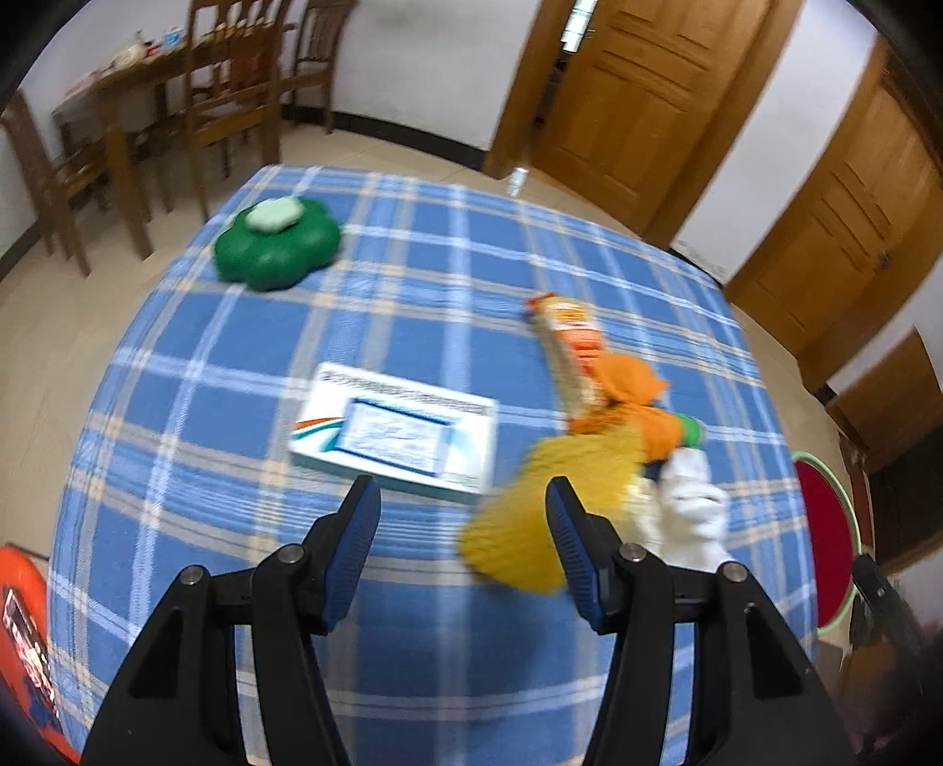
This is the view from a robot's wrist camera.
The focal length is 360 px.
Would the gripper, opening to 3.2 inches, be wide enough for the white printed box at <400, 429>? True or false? True
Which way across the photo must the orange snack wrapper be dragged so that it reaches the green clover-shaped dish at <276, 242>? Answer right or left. Left
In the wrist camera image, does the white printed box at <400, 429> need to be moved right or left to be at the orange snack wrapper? Right
